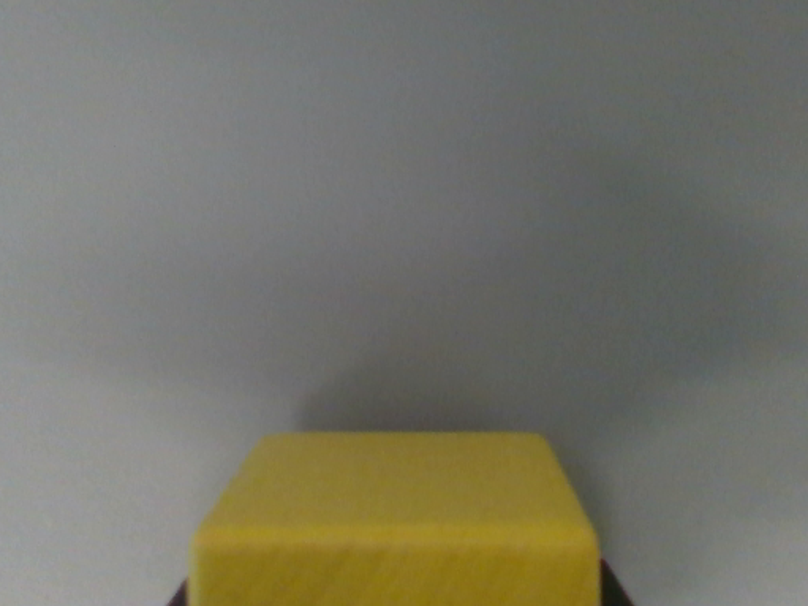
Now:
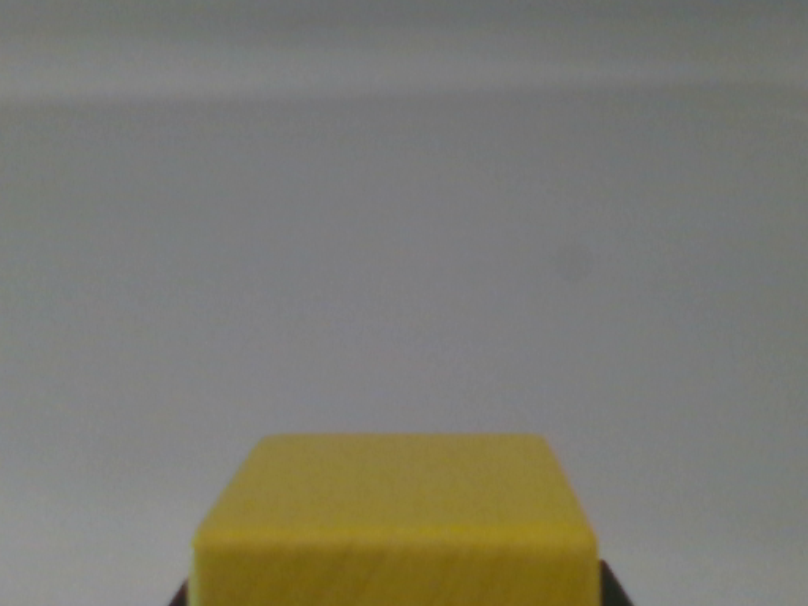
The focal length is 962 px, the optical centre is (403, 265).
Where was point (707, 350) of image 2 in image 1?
out of view
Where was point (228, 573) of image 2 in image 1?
moved
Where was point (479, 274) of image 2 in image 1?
[567, 323]
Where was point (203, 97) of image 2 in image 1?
out of view
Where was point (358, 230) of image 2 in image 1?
[252, 208]
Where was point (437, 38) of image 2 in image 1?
out of view
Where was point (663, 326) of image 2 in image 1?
out of view
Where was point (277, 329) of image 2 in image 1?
[46, 464]
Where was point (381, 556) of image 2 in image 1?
moved
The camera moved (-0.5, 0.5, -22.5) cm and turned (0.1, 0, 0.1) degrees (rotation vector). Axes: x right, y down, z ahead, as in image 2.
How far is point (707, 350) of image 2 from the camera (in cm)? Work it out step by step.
In image 1: out of view, so can't triangulate
Estimated depth ≈ 36.6 cm
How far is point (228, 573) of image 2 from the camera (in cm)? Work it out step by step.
In image 1: it moved, so can't triangulate
Estimated depth ≈ 9.4 cm
